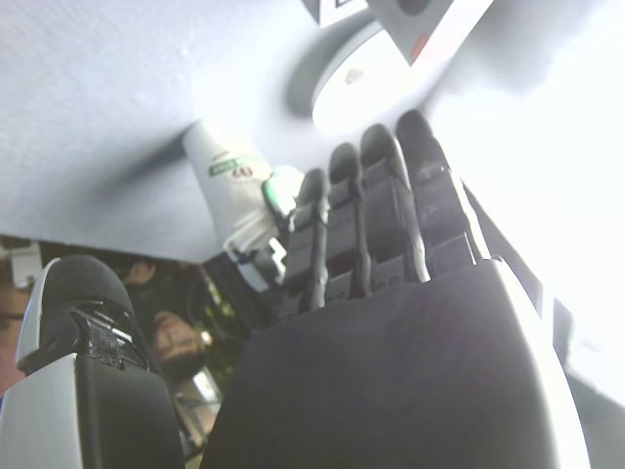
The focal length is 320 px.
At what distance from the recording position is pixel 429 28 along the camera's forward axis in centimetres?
21.3
